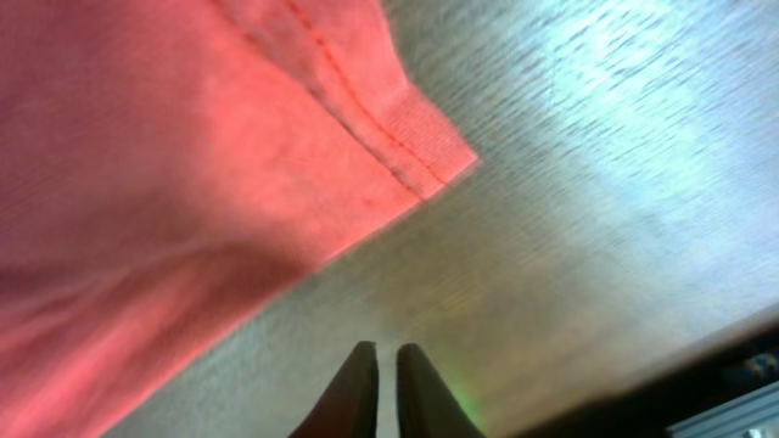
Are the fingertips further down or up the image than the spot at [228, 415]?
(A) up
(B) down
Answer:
A
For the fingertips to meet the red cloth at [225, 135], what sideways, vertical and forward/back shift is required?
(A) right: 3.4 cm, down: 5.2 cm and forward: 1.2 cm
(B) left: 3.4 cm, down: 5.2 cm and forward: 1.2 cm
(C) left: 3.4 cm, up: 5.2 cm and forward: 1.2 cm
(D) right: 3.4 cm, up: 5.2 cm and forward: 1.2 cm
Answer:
C
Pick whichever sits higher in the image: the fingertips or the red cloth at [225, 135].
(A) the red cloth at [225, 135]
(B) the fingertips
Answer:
A
